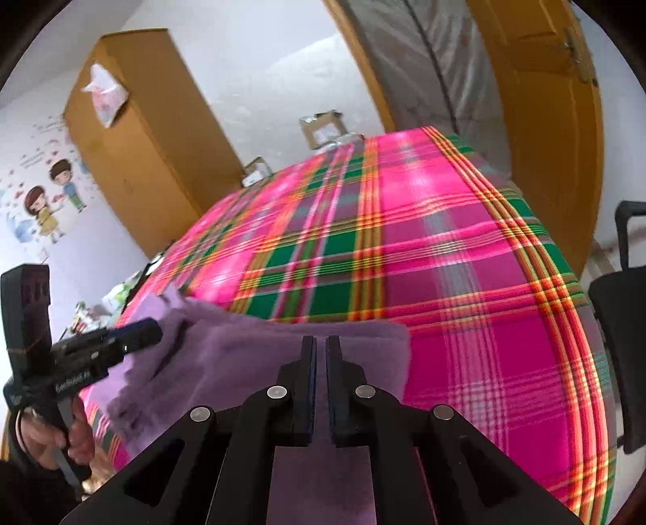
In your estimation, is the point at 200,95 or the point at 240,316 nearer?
the point at 240,316

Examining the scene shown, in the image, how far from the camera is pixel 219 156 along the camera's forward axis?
1.338 meters

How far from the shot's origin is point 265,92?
45.24 inches

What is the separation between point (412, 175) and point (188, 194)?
1.189 m

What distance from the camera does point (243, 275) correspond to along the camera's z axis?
30.9 centimetres

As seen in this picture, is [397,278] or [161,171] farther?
[161,171]

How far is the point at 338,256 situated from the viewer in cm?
25.7

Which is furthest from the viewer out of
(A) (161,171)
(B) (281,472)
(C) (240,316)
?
(A) (161,171)

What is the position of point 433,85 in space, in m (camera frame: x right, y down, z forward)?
(0.691, -1.194, 1.086)

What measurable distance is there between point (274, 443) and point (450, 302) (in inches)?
5.77

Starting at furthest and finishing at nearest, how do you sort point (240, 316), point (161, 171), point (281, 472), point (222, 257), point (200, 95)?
point (200, 95), point (161, 171), point (222, 257), point (240, 316), point (281, 472)

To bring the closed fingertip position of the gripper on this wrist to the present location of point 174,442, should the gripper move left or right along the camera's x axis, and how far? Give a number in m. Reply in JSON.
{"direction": "left", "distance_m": 0.044}

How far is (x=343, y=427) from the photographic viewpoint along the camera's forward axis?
66mm

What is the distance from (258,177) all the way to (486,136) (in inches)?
60.98

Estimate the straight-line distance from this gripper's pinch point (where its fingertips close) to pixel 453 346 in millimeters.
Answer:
82

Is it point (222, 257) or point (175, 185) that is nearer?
point (222, 257)

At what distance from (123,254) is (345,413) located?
199.3cm

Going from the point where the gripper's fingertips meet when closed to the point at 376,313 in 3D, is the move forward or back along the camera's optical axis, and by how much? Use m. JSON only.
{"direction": "forward", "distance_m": 0.055}

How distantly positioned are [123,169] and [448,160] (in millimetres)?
1620

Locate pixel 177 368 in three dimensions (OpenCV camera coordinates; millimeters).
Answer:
(-137, 86, 196)

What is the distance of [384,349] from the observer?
0.133m

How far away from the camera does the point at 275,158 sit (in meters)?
1.468

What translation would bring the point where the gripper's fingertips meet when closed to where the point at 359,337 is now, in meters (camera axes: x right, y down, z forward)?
(0.021, -0.001, 0.014)

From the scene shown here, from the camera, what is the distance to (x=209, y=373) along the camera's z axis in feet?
0.557

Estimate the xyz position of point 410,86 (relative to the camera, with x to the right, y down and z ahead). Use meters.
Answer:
(0.547, -1.182, 1.137)

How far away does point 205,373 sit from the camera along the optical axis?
17.3 cm

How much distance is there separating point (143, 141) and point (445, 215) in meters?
1.388
